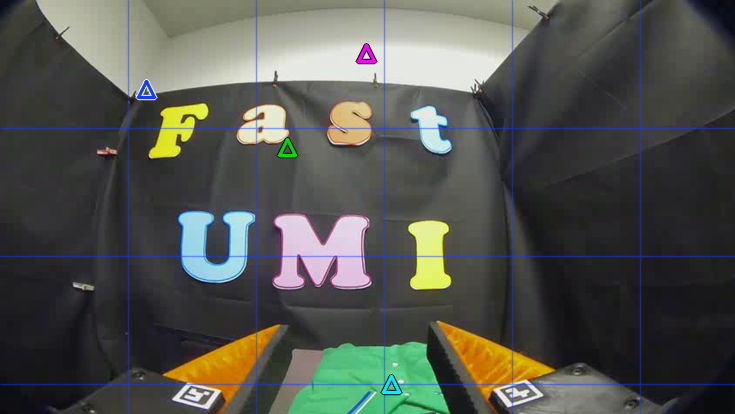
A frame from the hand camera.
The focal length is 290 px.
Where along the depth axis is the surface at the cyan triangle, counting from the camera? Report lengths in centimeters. 31.6
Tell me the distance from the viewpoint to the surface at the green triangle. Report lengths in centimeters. 116.2
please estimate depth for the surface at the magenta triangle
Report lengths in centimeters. 160.6
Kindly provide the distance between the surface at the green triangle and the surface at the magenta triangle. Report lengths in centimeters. 101.7
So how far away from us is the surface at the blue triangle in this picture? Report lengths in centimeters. 125.4
